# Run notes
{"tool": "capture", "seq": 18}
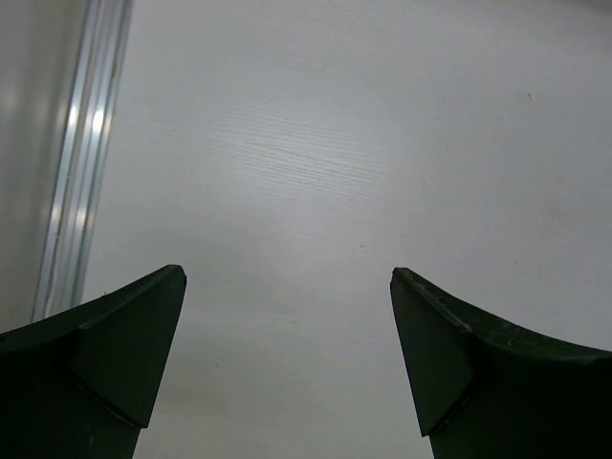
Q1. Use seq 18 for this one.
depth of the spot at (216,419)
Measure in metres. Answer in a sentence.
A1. From the lens, the spot at (216,419) is about 0.426 m away.

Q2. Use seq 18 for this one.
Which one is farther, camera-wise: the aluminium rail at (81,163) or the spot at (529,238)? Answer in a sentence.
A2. Out of the aluminium rail at (81,163) and the spot at (529,238), the one further from the camera is the spot at (529,238).

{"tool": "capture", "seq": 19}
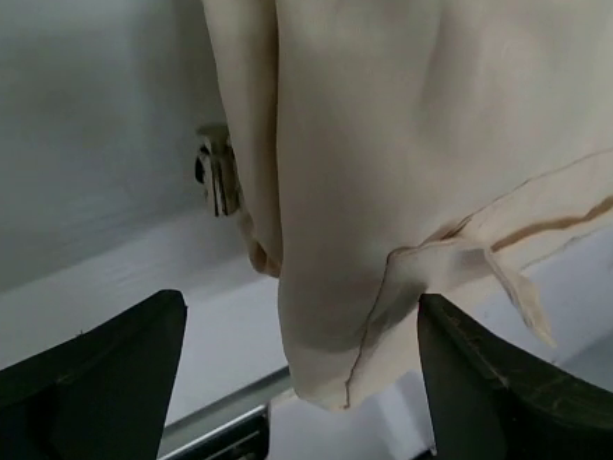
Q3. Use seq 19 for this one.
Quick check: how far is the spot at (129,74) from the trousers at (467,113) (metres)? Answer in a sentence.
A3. distance from the spot at (129,74) to the trousers at (467,113) is roughly 0.075 m

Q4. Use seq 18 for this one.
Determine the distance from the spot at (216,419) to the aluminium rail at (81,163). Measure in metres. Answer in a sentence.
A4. A straight line from the spot at (216,419) to the aluminium rail at (81,163) would be 0.321 m long.

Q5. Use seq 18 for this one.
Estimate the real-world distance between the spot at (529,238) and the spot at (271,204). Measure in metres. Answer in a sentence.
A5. The straight-line distance between the spot at (529,238) and the spot at (271,204) is 0.340 m.

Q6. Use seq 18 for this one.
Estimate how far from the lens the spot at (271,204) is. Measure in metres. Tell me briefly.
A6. The depth of the spot at (271,204) is 0.433 m.

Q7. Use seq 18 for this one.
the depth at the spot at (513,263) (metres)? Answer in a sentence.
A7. The estimated depth of the spot at (513,263) from the camera is 0.483 m.

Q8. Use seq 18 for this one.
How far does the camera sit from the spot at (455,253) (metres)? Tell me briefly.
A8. The spot at (455,253) sits 0.470 m from the camera.

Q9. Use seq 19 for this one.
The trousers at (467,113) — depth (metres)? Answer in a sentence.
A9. Relative to the camera, the trousers at (467,113) sit at a depth of 0.119 m.

